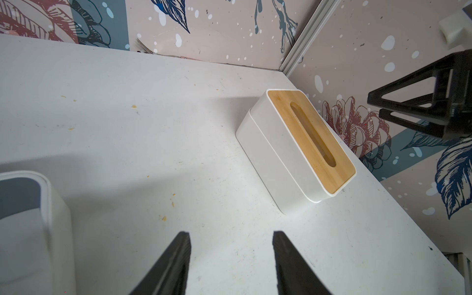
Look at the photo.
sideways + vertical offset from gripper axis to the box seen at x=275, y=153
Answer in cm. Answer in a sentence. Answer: The gripper should go 6.8 centimetres to the right and 4.2 centimetres down.
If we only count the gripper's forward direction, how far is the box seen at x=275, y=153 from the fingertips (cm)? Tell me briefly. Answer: About 16.5 centimetres along the axis.
